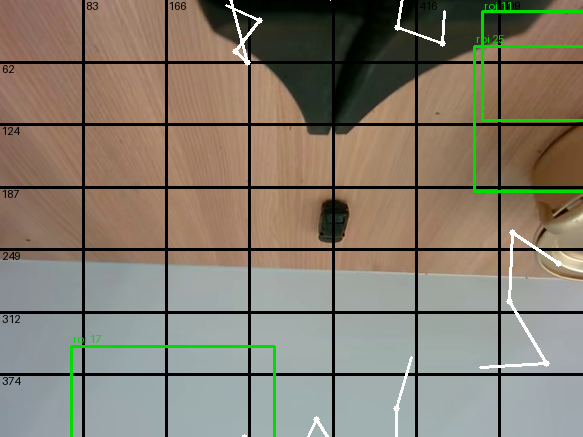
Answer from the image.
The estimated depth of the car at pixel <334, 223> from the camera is 35.9 cm.
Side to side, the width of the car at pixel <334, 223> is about 2.9 cm.
